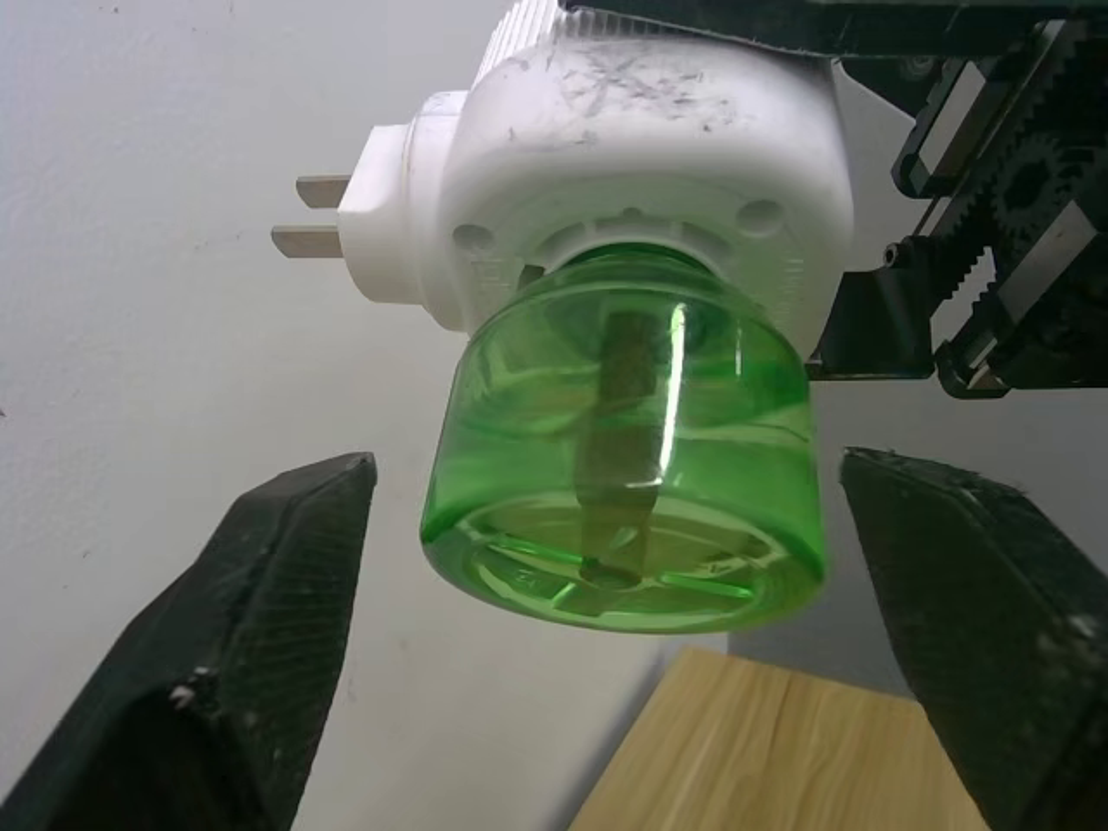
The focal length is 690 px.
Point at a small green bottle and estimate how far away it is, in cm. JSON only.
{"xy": [625, 485], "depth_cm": 6.6}
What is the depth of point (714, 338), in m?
0.074
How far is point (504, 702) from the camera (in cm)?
35.4
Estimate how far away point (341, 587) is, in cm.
8.4
